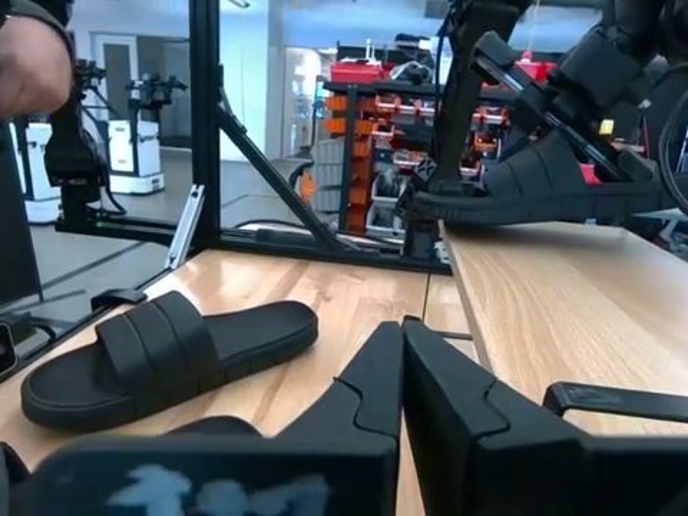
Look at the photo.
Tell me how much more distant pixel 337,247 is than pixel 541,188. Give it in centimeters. Approximately 37.7 centimetres
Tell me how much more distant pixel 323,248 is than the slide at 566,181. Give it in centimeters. Approximately 38.4 centimetres
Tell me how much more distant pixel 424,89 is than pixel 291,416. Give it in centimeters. Approximately 170.1 centimetres
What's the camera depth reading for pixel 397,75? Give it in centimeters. Approximately 218.0 centimetres
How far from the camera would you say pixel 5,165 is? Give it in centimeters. Approximately 213.6 centimetres
